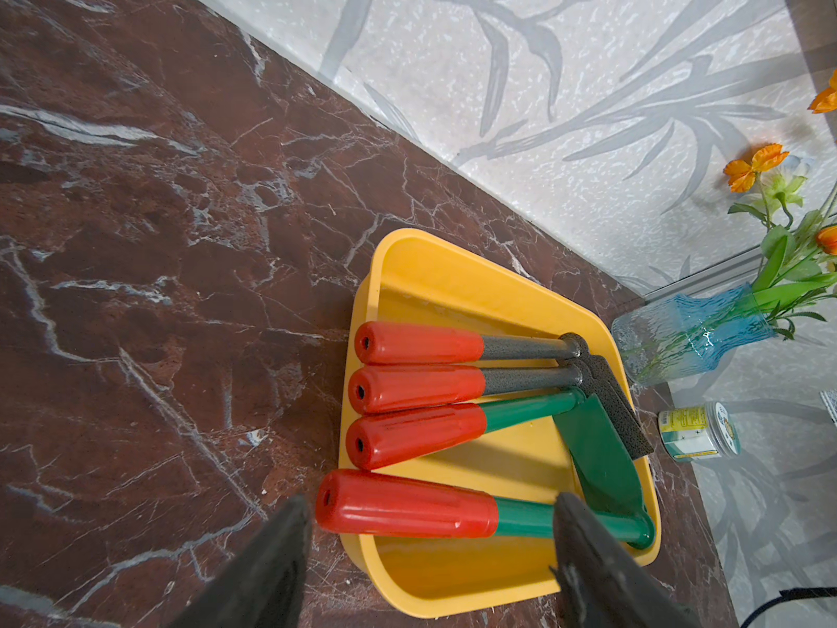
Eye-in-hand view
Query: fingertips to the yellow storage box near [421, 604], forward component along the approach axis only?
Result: Roughly 4.2 centimetres ahead of the tips.
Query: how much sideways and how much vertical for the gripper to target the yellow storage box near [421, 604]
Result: Approximately 0.6 centimetres to the left and 13.1 centimetres down.
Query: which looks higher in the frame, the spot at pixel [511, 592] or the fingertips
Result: The fingertips are higher in the frame.
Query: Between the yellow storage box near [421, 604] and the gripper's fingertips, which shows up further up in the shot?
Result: In the shot, the gripper's fingertips appear further up.
